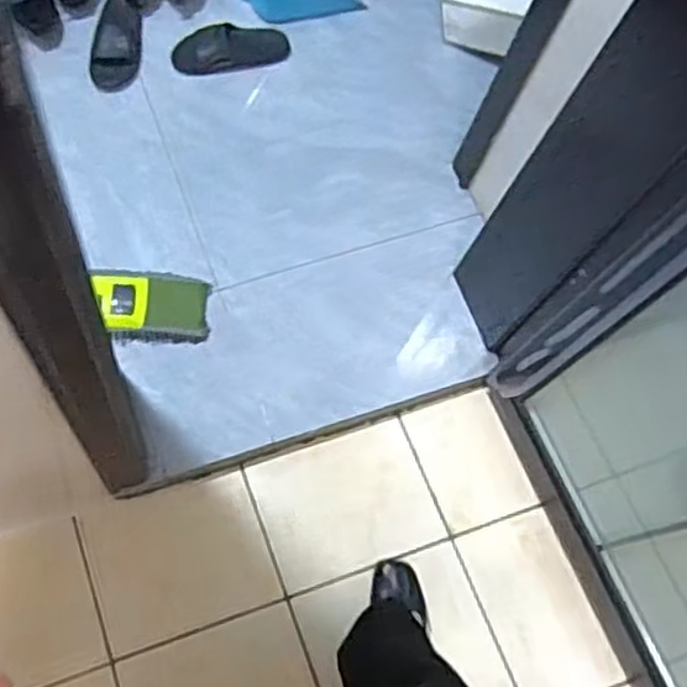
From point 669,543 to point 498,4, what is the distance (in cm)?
109.5

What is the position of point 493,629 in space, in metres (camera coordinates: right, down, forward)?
(0.245, 0.480, 1.381)

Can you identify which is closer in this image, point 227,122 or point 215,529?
point 215,529

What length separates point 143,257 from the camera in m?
1.456

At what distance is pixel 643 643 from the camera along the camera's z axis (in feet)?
4.181

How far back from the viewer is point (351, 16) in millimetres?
1758

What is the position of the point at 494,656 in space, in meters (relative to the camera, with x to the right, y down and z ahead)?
(0.243, 0.518, 1.360)

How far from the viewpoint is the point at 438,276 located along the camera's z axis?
156.1 centimetres

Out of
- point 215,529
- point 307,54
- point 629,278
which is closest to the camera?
point 629,278

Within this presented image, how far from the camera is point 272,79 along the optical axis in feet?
5.446

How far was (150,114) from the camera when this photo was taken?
157.3 centimetres

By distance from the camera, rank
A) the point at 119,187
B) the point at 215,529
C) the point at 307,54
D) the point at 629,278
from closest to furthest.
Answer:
the point at 629,278
the point at 215,529
the point at 119,187
the point at 307,54

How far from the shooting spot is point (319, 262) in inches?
59.10

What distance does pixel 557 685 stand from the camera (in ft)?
4.464

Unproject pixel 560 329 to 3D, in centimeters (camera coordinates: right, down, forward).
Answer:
(31.8, -2.2, 123.7)

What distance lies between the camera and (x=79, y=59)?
5.164ft

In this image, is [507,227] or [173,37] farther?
[173,37]

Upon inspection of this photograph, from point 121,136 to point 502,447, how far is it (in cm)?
95.2

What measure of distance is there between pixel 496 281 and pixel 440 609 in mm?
575

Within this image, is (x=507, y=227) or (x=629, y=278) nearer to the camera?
(x=629, y=278)

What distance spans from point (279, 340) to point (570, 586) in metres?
0.652

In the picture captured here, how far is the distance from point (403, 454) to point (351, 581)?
0.249m

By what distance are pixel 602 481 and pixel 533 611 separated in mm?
273
